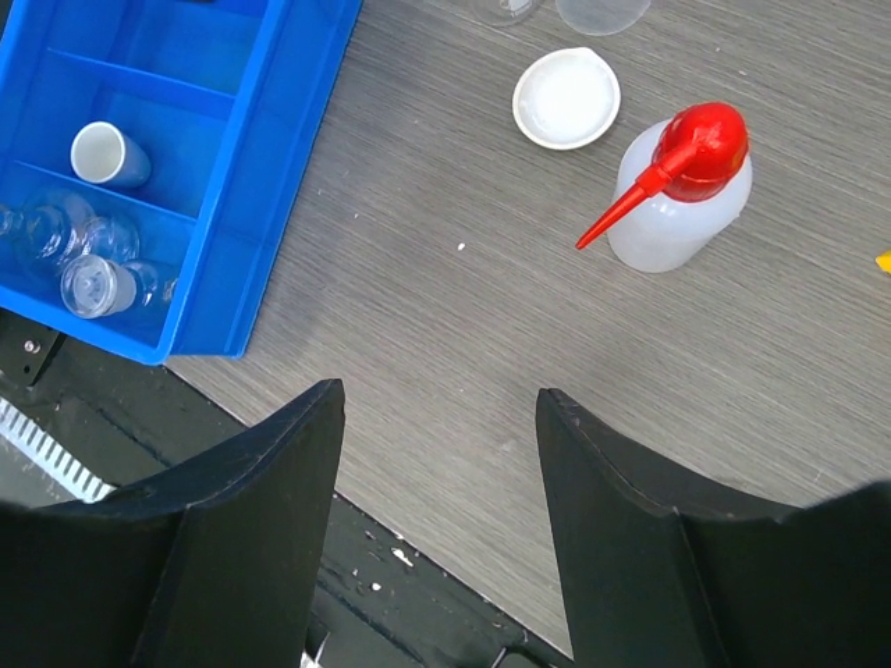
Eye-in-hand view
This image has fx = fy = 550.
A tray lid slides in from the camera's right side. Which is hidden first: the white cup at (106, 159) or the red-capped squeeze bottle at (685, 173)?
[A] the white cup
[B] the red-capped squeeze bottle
B
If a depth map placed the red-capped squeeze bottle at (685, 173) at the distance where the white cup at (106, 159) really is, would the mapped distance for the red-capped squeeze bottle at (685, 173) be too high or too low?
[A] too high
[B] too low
A
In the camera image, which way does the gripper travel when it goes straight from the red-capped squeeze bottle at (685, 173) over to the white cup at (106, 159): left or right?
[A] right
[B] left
B
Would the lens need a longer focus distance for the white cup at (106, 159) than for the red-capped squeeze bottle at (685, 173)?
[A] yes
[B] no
A
